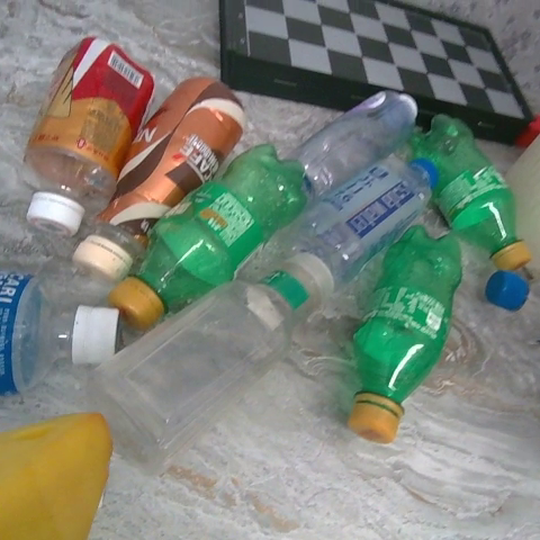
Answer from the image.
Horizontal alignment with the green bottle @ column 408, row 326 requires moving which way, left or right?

right

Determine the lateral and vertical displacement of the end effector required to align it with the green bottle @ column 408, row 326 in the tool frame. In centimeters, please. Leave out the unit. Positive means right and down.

(5.1, 8.0)

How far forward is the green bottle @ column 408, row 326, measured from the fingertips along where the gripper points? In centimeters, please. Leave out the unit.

16.8

